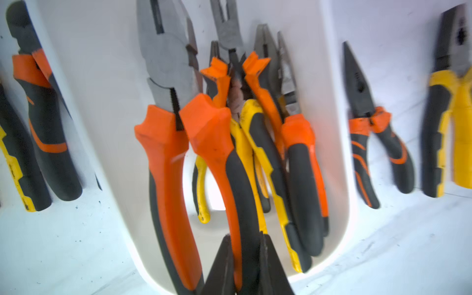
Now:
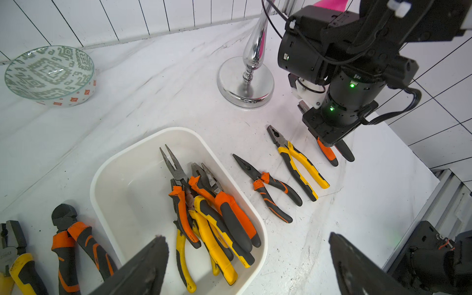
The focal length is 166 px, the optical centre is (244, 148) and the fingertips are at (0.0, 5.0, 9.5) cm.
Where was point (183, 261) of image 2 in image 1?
[201, 186]
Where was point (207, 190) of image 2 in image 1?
[272, 98]
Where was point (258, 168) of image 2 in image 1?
[375, 95]
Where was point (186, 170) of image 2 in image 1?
[246, 35]
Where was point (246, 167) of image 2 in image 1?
[356, 83]
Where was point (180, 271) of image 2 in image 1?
[194, 193]
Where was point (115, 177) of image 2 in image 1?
out of view
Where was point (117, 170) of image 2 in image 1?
out of view
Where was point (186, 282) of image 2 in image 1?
[199, 210]
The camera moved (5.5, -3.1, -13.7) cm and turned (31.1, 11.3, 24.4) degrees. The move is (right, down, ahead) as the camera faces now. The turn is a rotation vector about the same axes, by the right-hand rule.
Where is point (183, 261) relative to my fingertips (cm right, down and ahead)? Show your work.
Match in image 1: (201, 186)
Lens distortion: small
With the camera's turn undone = (201, 186) rotated by (-31.1, -11.3, -24.4) degrees = (194, 350)
Disparity in y = 350 - 261 = 89 px
Pixels from centre = 350 - 148 = 202 px
Depth = (focal length * move down - pixels from centre * move ahead) / disparity = (166 * (-3.1) - 202 * (-13.7)) / 89 = (-514.6 - (-2767.4)) / 89 = 2252.8 / 89 = 25.3 cm
Right of the camera ≈ -9.4 cm
Down from the camera ≈ 16.3 cm
Offset = (right, down, depth) - fingertips = (-9.4, 16.3, 25.3) - (0.0, 5.0, 9.5) = (-9.4, 11.3, 15.8) cm
Between the fingers? no
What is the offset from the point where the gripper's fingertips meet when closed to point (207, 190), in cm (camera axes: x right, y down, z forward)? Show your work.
Match in image 1: (272, 98)
Lens distortion: small
With the camera's turn undone = (272, 98) rotated by (-31.1, -11.3, -24.4) degrees = (236, 188)
Disparity in x = 236 - 207 = 29 px
Pixels from centre = 236 - 244 = -8 px
Depth = (focal length * move right - pixels from centre * move ahead) / disparity = (166 * 5.5 - (-8) * (-13.7)) / 29 = (913 - 109.6) / 29 = 803.4 / 29 = 27.7 cm
Right of the camera ≈ -6.2 cm
Down from the camera ≈ 6.7 cm
Offset = (right, down, depth) - fingertips = (-6.2, 6.7, 27.7) - (0.0, 5.0, 9.5) = (-6.2, 1.7, 18.2) cm
Between the fingers? no
